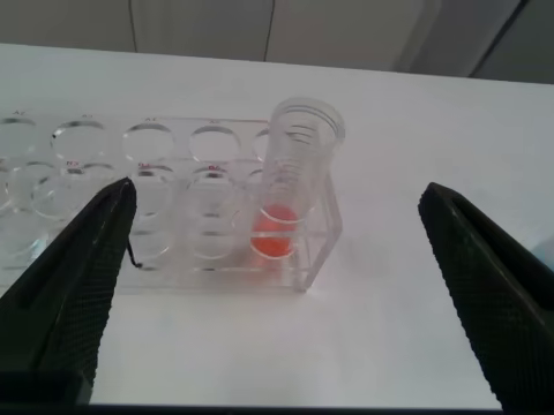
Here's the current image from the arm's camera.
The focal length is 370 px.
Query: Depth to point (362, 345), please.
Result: Approx. 22.4 centimetres.
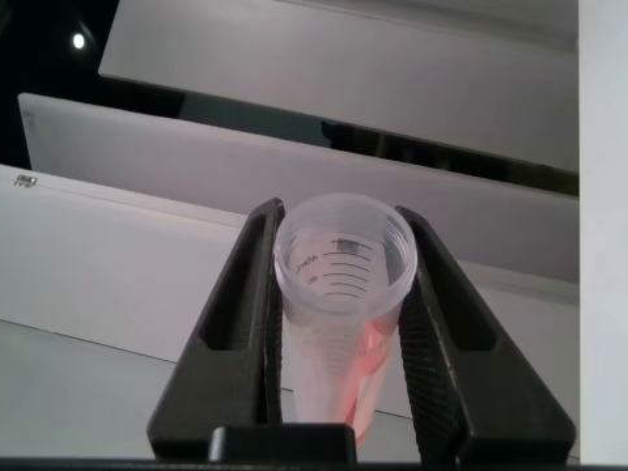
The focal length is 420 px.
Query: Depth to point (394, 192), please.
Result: Approx. 104.1 centimetres.
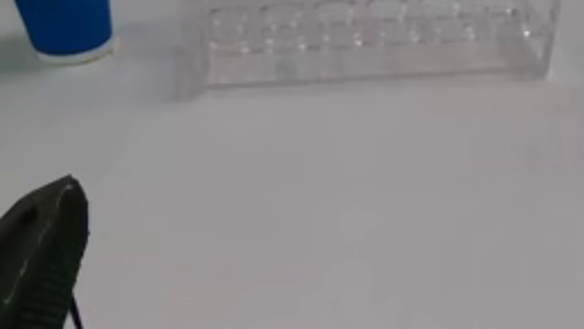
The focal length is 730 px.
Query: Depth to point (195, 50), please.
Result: Approx. 48.0 centimetres.
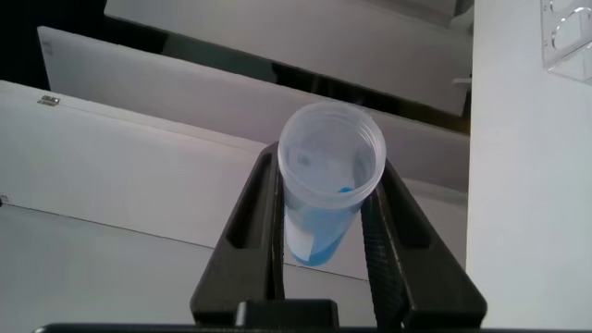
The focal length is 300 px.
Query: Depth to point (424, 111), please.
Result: Approx. 156.9 centimetres.
